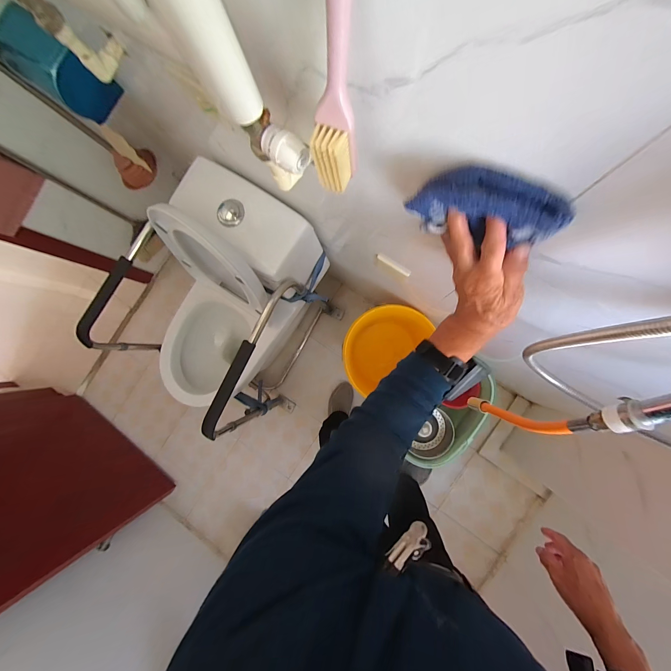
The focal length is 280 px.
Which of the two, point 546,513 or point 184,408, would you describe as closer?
point 546,513

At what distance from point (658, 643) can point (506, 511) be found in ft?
1.654

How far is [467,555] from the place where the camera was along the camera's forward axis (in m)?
1.133

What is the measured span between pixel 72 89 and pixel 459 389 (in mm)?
968

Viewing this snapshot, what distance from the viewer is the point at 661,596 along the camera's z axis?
0.638 meters

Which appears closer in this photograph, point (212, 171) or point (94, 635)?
point (212, 171)

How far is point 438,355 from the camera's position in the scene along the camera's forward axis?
1.199 feet

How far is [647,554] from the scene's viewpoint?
651 millimetres

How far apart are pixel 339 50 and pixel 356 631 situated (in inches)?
14.88

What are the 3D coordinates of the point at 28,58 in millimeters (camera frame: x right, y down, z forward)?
(-700, -630, 644)

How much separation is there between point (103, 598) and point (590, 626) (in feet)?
4.905

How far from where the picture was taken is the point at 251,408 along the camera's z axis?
103.8cm

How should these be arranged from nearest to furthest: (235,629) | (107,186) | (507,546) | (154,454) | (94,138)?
(235,629) < (94,138) < (107,186) < (507,546) < (154,454)

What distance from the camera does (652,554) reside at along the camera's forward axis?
638mm

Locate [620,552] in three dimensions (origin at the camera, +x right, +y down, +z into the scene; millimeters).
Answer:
(744, 567, 738)

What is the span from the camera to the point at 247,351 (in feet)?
2.260

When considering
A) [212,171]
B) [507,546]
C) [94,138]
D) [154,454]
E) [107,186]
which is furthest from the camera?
[154,454]

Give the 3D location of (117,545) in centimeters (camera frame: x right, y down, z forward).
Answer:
(-82.9, 80.0, 107.7)

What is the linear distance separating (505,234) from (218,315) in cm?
100.2

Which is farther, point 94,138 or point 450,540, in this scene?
point 450,540

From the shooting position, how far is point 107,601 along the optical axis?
105.9 centimetres

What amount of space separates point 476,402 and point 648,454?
0.444 metres

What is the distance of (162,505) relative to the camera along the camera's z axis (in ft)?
3.954
